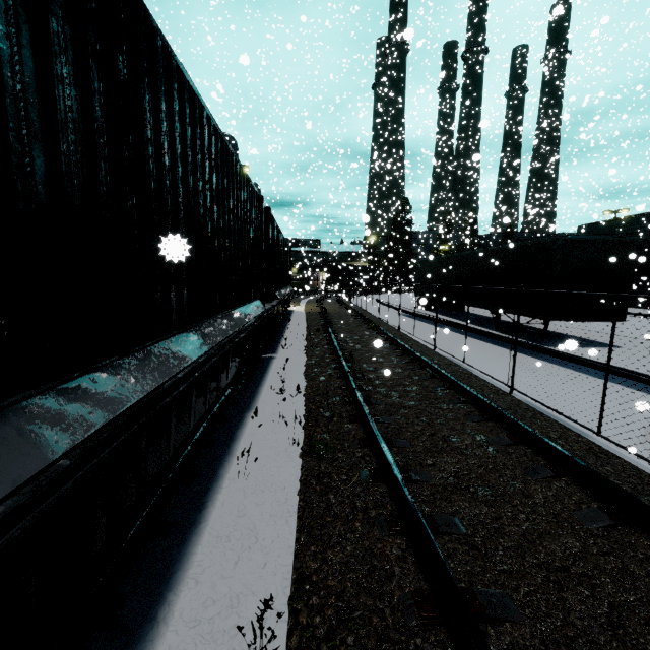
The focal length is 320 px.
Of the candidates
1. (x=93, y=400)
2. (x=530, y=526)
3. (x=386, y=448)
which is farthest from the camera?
(x=386, y=448)

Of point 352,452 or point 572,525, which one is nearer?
point 572,525

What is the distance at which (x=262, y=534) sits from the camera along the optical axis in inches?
113

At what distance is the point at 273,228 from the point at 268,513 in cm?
894

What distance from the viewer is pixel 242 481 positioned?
3484 millimetres

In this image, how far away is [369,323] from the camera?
47.3 ft

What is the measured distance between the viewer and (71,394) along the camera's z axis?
1515 mm

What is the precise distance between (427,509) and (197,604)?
6.80 feet

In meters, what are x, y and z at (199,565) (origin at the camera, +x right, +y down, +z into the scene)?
(-0.96, 1.83, 2.48)

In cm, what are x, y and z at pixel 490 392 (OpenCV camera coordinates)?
(332, 136, 655)

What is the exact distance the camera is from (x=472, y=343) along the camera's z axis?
45.2 ft

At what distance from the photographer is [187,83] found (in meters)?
3.10

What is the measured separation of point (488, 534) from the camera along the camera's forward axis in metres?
2.85

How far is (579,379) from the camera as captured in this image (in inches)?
352

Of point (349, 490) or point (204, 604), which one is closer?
point (204, 604)

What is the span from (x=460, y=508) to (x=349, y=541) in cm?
118

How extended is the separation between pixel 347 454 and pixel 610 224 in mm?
38839

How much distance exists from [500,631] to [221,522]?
7.24 feet

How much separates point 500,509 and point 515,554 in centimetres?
54

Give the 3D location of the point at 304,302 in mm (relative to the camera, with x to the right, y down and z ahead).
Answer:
(-2005, -2201, 31297)

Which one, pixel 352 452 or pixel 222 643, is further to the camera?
pixel 352 452

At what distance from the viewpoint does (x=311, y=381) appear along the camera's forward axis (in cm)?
714

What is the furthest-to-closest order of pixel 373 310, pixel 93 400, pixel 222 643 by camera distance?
pixel 373 310 → pixel 222 643 → pixel 93 400
